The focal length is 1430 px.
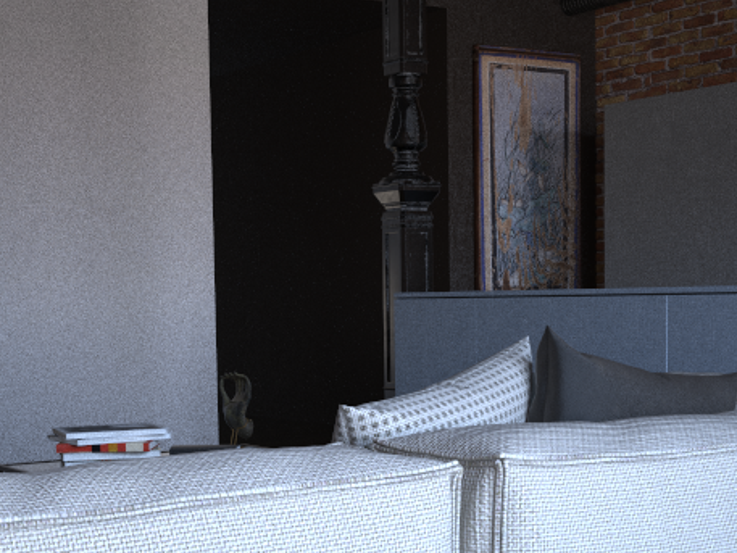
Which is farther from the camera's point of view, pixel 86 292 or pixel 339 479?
pixel 86 292

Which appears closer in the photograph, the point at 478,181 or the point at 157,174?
the point at 157,174

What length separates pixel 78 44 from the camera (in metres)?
6.92

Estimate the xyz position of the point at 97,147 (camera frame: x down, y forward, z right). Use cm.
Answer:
(-62, 696, -131)

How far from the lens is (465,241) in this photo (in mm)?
8222

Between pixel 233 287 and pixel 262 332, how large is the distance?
511mm

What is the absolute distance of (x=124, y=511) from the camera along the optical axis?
1.40 metres

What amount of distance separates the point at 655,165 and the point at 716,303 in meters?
3.46

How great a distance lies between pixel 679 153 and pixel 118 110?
2.78m

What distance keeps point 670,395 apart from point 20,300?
496 centimetres

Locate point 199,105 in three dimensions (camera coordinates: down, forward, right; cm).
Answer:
(-86, 728, -86)

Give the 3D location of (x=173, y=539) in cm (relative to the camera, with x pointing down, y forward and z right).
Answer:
(26, 141, -20)

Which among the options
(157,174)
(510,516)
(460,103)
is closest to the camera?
(510,516)

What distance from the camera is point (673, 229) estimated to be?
7.32 metres

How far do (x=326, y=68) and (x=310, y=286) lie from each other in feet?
4.55

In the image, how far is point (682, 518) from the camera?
1.80 meters

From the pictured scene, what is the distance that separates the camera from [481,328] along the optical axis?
4.91 meters

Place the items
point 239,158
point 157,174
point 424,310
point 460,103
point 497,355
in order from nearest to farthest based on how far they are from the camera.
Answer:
point 497,355 < point 424,310 < point 157,174 < point 460,103 < point 239,158

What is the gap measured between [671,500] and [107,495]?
2.45ft

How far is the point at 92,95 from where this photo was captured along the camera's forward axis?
22.8 feet

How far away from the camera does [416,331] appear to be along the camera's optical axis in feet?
17.1

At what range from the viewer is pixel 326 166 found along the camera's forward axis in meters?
9.21

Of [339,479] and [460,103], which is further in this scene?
[460,103]
